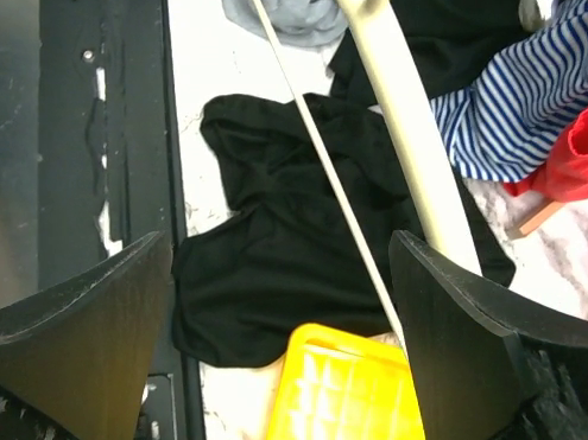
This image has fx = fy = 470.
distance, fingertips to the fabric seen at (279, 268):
28.9 cm.
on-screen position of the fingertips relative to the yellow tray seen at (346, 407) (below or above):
Above.
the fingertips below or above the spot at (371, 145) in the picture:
Below.
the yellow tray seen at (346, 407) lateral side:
Right.
